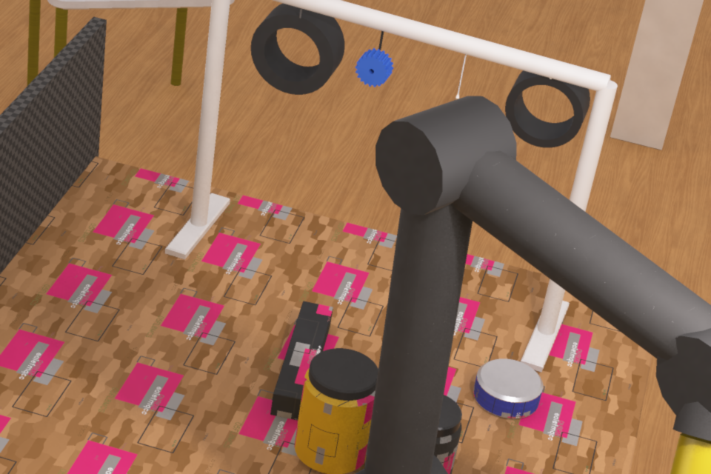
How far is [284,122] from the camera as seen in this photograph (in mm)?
4358

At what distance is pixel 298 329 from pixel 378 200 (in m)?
1.993

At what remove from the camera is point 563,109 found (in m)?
4.626

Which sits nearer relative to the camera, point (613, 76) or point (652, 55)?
point (652, 55)

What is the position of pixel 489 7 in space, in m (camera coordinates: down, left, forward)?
(-0.701, -0.411, 5.098)

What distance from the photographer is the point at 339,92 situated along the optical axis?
14.861 ft

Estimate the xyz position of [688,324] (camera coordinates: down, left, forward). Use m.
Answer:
(0.079, -0.301, 1.509)

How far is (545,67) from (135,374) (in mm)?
632

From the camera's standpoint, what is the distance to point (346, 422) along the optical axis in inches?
75.40

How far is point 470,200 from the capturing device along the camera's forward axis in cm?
153.4

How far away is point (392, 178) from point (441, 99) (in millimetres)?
3045

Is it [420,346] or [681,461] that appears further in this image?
[420,346]

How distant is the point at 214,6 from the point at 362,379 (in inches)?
21.62

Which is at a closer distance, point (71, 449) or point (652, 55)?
point (71, 449)

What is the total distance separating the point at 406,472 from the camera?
172.5cm

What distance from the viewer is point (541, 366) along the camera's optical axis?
2178 millimetres

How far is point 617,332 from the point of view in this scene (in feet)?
7.484
